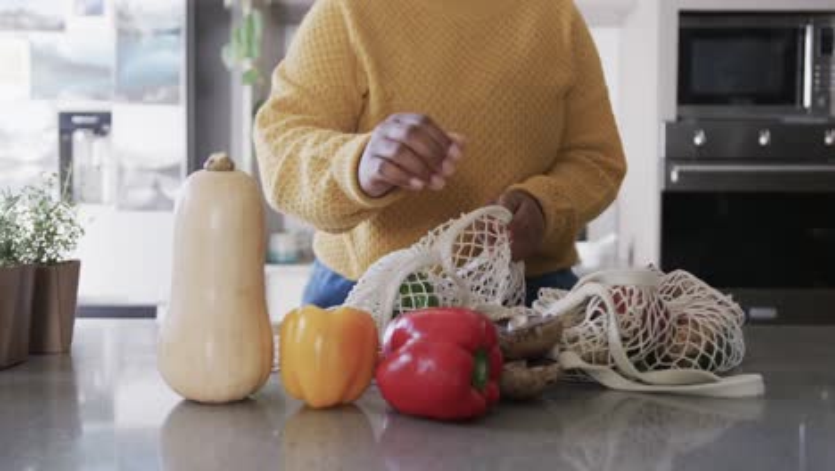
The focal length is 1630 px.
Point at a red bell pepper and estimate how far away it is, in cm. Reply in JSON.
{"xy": [441, 364], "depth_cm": 136.3}
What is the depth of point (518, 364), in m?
1.444
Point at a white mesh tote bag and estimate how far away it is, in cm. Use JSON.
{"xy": [652, 334], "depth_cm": 150.2}
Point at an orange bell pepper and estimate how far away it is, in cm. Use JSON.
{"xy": [327, 354], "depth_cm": 140.5}
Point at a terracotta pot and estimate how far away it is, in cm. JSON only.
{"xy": [54, 307], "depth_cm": 170.5}
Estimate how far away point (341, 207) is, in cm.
164.9
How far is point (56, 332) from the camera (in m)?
1.713
